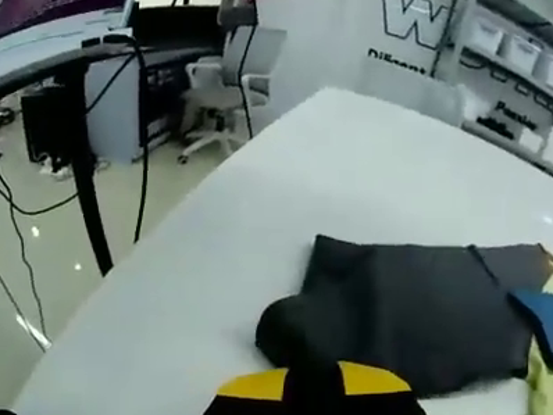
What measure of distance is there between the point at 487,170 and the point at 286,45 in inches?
83.28

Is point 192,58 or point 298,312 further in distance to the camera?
point 192,58

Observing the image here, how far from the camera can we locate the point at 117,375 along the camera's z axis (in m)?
0.111

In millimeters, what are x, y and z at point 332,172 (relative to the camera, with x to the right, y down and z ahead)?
(63, -40, 331)

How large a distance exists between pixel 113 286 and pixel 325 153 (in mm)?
303

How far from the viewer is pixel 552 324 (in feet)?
0.481

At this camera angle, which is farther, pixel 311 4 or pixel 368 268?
pixel 311 4

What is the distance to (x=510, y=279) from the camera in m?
0.203

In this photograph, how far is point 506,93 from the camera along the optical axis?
1.952 meters

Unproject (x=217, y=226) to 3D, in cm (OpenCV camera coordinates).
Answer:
(-4.5, 1.4, 22.0)

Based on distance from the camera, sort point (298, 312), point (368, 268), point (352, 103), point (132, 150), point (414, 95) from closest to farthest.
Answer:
1. point (298, 312)
2. point (368, 268)
3. point (352, 103)
4. point (414, 95)
5. point (132, 150)

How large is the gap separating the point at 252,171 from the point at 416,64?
250.3 cm

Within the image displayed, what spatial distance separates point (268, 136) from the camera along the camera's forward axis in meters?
0.401

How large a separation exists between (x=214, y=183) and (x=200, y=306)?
5.52 inches

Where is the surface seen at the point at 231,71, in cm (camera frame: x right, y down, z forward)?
(-34.3, -97.6, 194.7)

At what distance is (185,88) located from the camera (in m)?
1.945

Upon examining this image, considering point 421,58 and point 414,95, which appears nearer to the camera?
point 414,95

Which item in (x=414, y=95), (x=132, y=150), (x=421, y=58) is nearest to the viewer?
(x=414, y=95)

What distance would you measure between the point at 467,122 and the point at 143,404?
2.255 m

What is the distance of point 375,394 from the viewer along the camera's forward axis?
73mm

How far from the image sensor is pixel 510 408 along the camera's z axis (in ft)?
0.338

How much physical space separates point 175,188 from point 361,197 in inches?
60.09

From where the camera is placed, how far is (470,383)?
0.400ft
